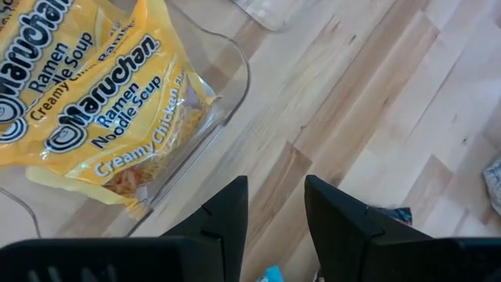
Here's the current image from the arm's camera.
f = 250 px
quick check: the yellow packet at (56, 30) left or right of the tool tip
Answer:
Hmm, left.
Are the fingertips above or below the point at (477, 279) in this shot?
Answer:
The fingertips appear above the point at (477, 279) in the shot.
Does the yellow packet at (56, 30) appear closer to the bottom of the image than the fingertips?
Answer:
No.
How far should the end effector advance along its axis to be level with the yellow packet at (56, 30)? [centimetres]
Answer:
9.0 cm forward.
